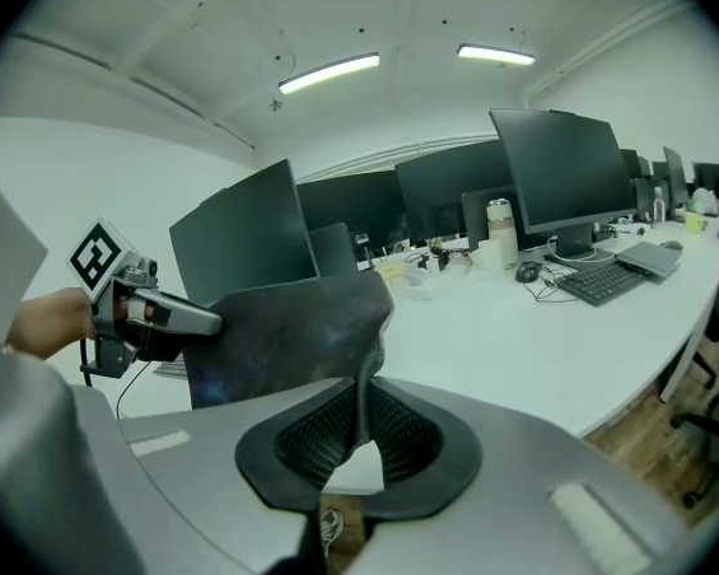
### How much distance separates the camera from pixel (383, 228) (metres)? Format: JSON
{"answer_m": 0.90}

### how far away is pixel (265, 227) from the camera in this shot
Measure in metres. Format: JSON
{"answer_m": 0.45}

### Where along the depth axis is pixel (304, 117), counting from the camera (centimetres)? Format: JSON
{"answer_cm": 273}

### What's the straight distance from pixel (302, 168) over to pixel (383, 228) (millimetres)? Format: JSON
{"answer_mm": 3028}

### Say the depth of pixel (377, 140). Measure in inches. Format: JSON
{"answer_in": 108}

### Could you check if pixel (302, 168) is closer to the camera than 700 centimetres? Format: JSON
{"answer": true}

